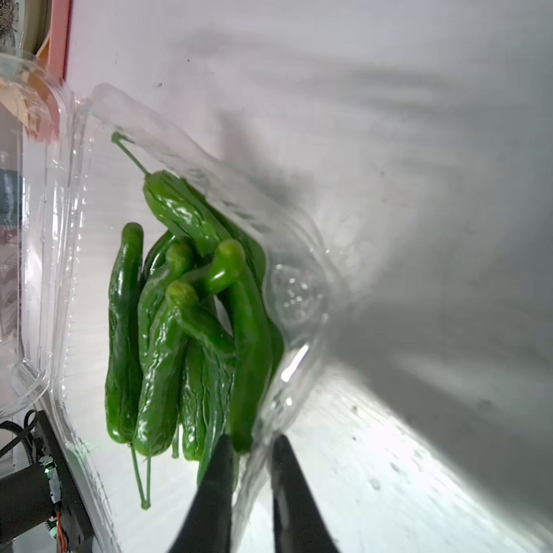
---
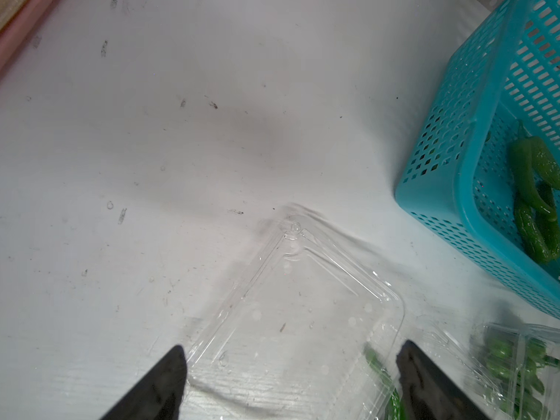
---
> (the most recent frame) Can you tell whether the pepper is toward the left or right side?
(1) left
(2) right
(2) right
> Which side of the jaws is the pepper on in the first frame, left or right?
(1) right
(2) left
(2) left
